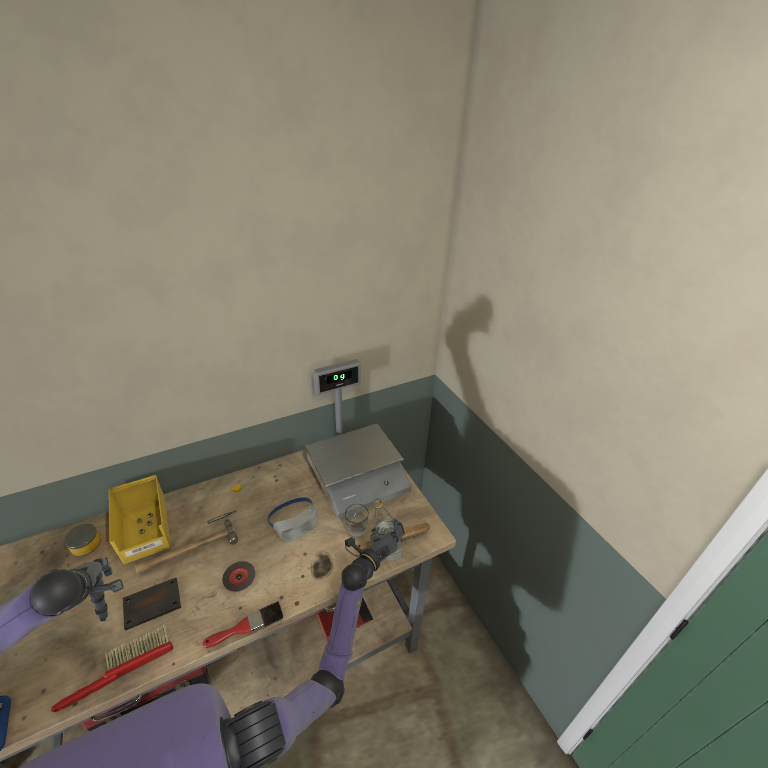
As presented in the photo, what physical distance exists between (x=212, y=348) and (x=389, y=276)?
65.8 cm

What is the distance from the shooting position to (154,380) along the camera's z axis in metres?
1.412

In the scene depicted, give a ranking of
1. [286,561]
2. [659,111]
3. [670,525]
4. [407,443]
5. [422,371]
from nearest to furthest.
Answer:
1. [659,111]
2. [670,525]
3. [286,561]
4. [422,371]
5. [407,443]

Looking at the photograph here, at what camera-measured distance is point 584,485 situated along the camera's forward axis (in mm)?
1345

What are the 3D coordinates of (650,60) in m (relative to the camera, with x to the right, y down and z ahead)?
(0.535, -0.650, 0.893)

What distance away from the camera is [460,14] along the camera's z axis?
1.244 meters

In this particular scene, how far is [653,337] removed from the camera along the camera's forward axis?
103.2 centimetres

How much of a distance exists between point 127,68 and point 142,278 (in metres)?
0.488

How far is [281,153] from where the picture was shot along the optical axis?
1.227 meters

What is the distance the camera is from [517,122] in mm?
1231

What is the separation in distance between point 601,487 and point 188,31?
61.36 inches

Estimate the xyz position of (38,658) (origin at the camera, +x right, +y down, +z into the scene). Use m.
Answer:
(-0.936, 0.743, 1.204)

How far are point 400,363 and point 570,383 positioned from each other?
74.6cm

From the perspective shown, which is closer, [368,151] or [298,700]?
[298,700]

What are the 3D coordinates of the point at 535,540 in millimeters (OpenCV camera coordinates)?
(557, 576, 1635)

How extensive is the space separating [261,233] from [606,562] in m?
1.430

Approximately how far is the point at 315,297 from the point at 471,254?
564 millimetres

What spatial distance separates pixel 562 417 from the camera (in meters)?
1.357

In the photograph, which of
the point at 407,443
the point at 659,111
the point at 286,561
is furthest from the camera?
the point at 407,443

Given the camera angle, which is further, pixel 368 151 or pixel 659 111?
pixel 368 151

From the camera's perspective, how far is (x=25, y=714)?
1.102 metres

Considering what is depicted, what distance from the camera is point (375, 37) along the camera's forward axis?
1.179 m
